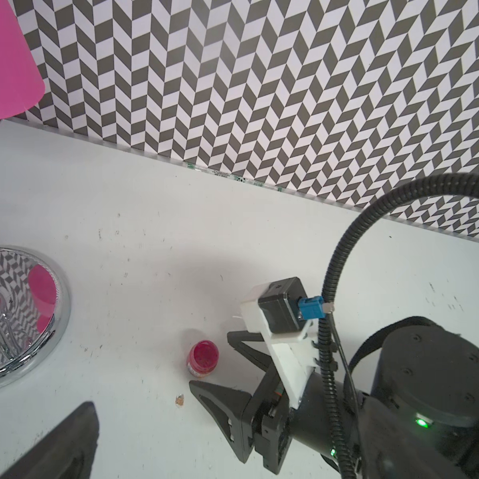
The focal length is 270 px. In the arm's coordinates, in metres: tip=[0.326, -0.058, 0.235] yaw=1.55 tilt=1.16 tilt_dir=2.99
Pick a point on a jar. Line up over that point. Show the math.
Jar: at (203, 359)
Where the gripper would land: (151, 455)
Error right in the image ≈ 0.048 m
Error up in the image ≈ 0.088 m
Image right, in the arm's axes = (cos(yaw), sin(yaw)) = (cos(1.55), sin(1.55)) = (0.021, 1.000)
Image up, in the arm's axes = (-sin(yaw), cos(yaw)) = (-1.000, 0.021)
Move = error right × image right + error up × image up = 0.048 × (0.021, 1.000) + 0.088 × (-1.000, 0.021) = (-0.087, 0.050) m
New position = tip + move = (0.326, -0.058) + (-0.087, 0.050) = (0.239, -0.008) m
Distance to move = √((-0.087)² + 0.050²) = 0.100 m
Lined up to begin with (within 0.02 m)? 0.100 ≥ 0.02, so no
